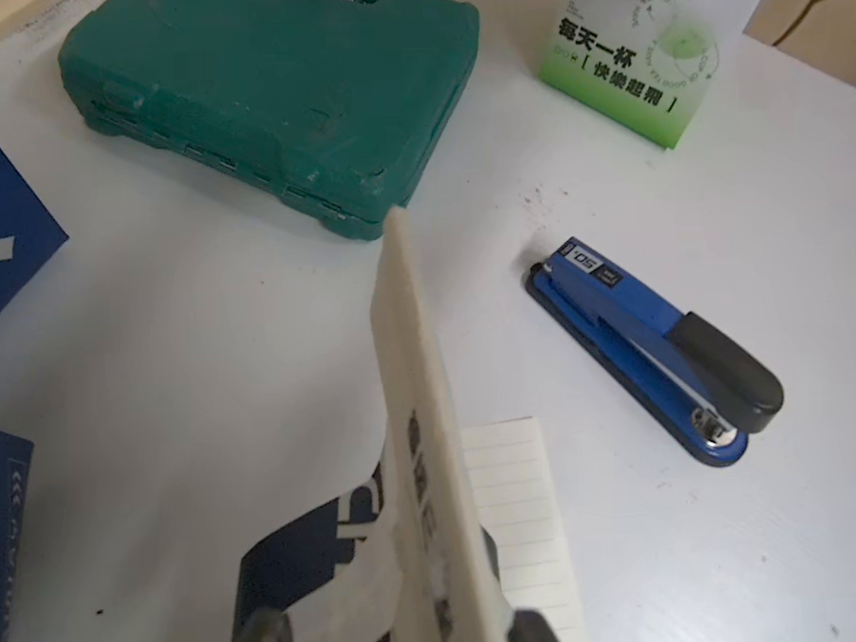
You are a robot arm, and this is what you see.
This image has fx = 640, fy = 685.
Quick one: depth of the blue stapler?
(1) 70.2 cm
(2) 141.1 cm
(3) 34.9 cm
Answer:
(3) 34.9 cm
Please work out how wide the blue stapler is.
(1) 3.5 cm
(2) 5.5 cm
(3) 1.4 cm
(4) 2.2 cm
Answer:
(2) 5.5 cm
